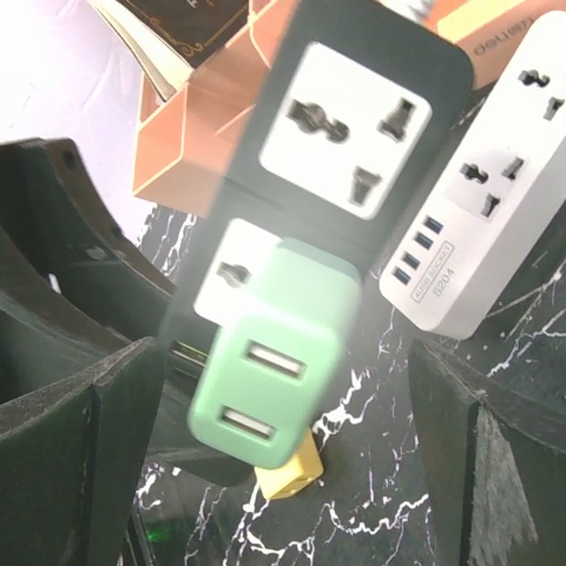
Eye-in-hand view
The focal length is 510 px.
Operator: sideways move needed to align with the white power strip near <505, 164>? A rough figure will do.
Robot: Around 10 centimetres to the right.
